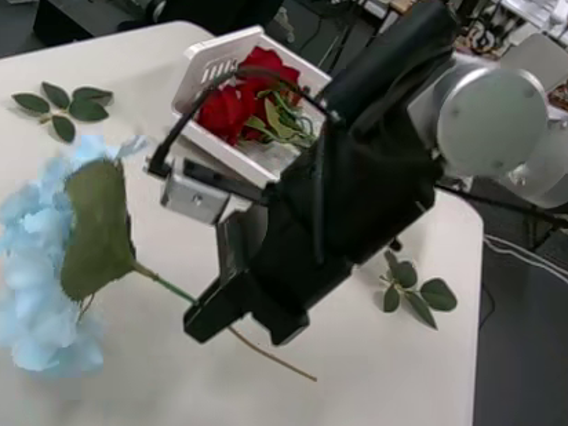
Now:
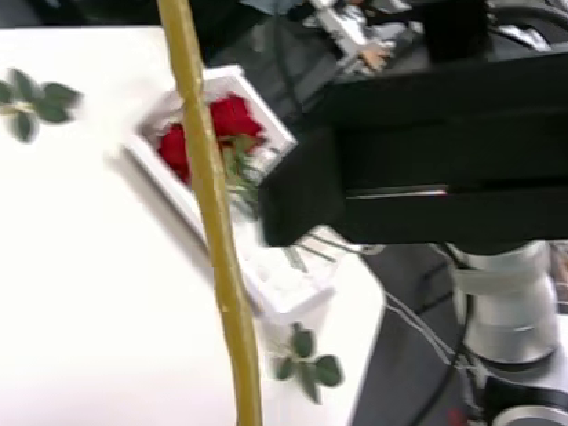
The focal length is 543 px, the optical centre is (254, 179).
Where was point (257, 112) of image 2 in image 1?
[289, 61]
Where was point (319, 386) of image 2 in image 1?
[434, 312]
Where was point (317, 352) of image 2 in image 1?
[422, 278]
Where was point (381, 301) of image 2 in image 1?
[481, 225]
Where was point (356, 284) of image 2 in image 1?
[447, 211]
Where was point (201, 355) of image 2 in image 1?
hidden
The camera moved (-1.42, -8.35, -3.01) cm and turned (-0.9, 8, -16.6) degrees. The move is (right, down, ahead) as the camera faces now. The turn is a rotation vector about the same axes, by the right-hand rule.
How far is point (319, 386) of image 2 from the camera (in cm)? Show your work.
Match in image 1: (434, 312)
Lens distortion: small
Without the rotation = (434, 312) rotated by (0.9, -8, 16.6) degrees = (311, 333)
Disparity in y = 333 - 386 = -53 px
Pixels from centre = 333 - 179 = 154 px
Depth = (focal length * move down - pixels from centre * move ahead) / disparity = (543 * (-8.35) - 154 * (-3.01)) / (-53) = (-4534.05 - (-463.54)) / (-53) = -4070.51 / (-53) = 76.8 cm
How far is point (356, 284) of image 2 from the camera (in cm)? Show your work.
Match in image 1: (447, 211)
Lens distortion: small
Without the rotation = (447, 211) rotated by (0.9, -8, 16.6) degrees = (351, 243)
Disparity in y = 243 - 284 = -41 px
Pixels from centre = 243 - 179 = 64 px
Depth = (focal length * move down - pixels from centre * move ahead) / disparity = (543 * (-8.35) - 64 * (-3.01)) / (-41) = (-4534.05 - (-192.64)) / (-41) = -4341.41 / (-41) = 105.9 cm
